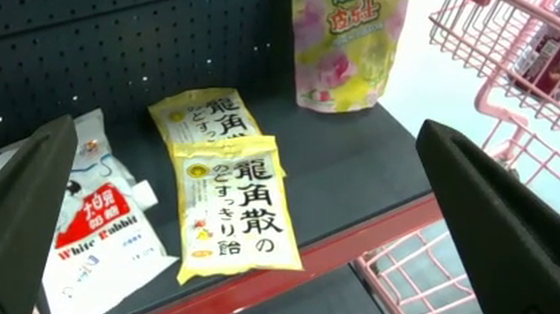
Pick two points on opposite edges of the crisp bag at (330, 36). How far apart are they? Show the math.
True span ≈ 15.2 cm
Opposite edges: (294, 36), (398, 36)
Span in pixels = 398 − 294 = 104 px
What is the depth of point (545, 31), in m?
0.501
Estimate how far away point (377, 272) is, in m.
0.919
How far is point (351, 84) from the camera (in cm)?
62.7
